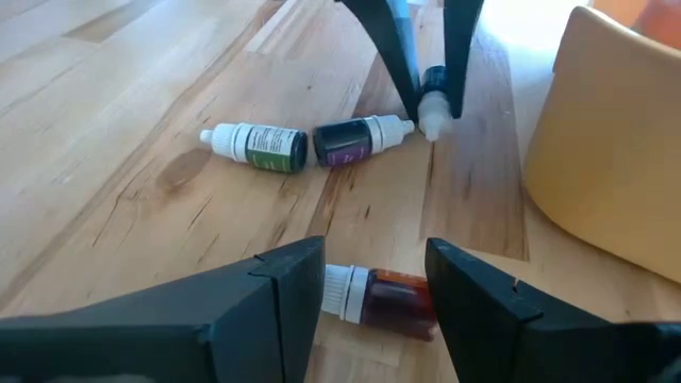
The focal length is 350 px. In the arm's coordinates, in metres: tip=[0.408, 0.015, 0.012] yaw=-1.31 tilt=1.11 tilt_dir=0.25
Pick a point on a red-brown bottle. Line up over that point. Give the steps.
Red-brown bottle: pixel (384, 298)
Spot straight below the gripper: (377, 269)
Gap right in the image ≈ 0.001 m
Gap up in the image ≈ -0.011 m
Image right, in the arm's axes = (cos(yaw), sin(yaw)) = (cos(-1.31), sin(-1.31)) = (0.258, -0.966)
Image up, in the arm's axes = (-sin(yaw), cos(yaw)) = (0.966, 0.258)
Move = gap right × image right + gap up × image up = 0.001 × (0.258, -0.966) + (-0.011) × (0.966, 0.258) = (-0.010, -0.004) m
Target = tip + move = (0.408, 0.015) + (-0.010, -0.004) = (0.398, 0.011) m
Distance to move = √((-0.010)² + (-0.004)²) = 0.011 m
Lined up to begin with (within 0.02 m)? 0.011 < 0.02, so yes
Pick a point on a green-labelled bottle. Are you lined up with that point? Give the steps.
Green-labelled bottle: pixel (261, 144)
Spot straight below the gripper: (377, 269)
Gap right in the image ≈ -0.047 m
Gap up in the image ≈ 0.056 m
Image right, in the arm's axes = (cos(yaw), sin(yaw)) = (cos(-1.31), sin(-1.31)) = (0.258, -0.966)
Image up, in the arm's axes = (-sin(yaw), cos(yaw)) = (0.966, 0.258)
Move = gap right × image right + gap up × image up = -0.047 × (0.258, -0.966) + 0.056 × (0.966, 0.258) = (0.042, 0.060) m
Target = tip + move = (0.408, 0.015) + (0.042, 0.060) = (0.450, 0.075) m
Distance to move = √(0.042² + 0.060²) = 0.073 m
Lined up (within 0.02 m)? 0.073 ≥ 0.02, so no
